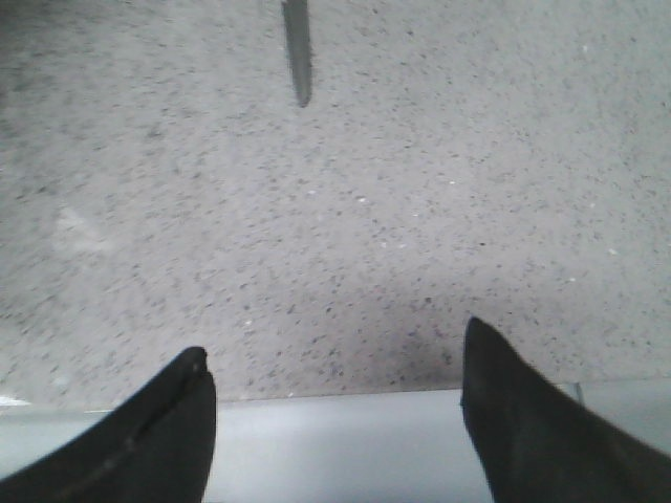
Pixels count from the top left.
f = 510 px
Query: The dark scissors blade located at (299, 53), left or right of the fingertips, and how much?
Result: Left: 1.0 inches.
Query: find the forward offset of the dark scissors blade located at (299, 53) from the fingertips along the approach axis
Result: About 9.3 inches.
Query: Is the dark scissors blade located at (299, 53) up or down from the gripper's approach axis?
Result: Up.
